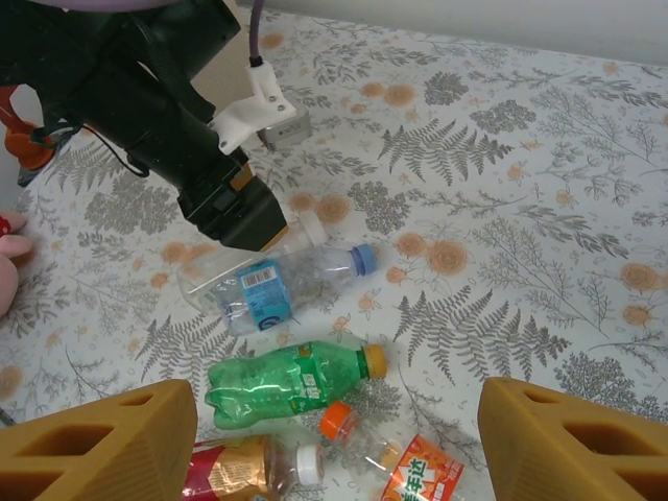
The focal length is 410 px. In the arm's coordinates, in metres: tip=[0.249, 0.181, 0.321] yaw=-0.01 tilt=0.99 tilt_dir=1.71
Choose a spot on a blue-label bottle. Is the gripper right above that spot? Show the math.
Blue-label bottle: at (261, 291)
Going straight down, the gripper lands at: (411, 456)
Offset right in the picture ≈ -0.124 m
Offset up in the picture ≈ 0.138 m
Picture right, in the arm's axes = (cos(yaw), sin(yaw)) = (cos(-0.01), sin(-0.01)) = (1.000, -0.010)
Picture up, in the arm's axes = (-sin(yaw), cos(yaw)) = (0.010, 1.000)
Move = offset right * picture right + offset up * picture up = -0.124 * (1.000, -0.010) + 0.138 * (0.010, 1.000) = (-0.123, 0.139) m
Target = tip + move = (0.249, 0.181) + (-0.123, 0.139) = (0.126, 0.320) m
Length of the move = sqrt((-0.123)^2 + 0.139^2) = 0.186 m
Lined up (within 0.02 m)? 0.186 >= 0.02, so no
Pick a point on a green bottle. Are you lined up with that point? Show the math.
Green bottle: at (297, 378)
Going straight down, the gripper lands at: (411, 456)
Offset right in the picture ≈ -0.091 m
Offset up in the picture ≈ 0.061 m
Picture right, in the arm's axes = (cos(yaw), sin(yaw)) = (cos(-0.01), sin(-0.01)) = (1.000, -0.010)
Picture up, in the arm's axes = (-sin(yaw), cos(yaw)) = (0.010, 1.000)
Move = offset right * picture right + offset up * picture up = -0.091 * (1.000, -0.010) + 0.061 * (0.010, 1.000) = (-0.090, 0.062) m
Target = tip + move = (0.249, 0.181) + (-0.090, 0.062) = (0.159, 0.243) m
Length of the move = sqrt((-0.090)^2 + 0.062^2) = 0.109 m
Lined up (within 0.02 m)? 0.109 >= 0.02, so no
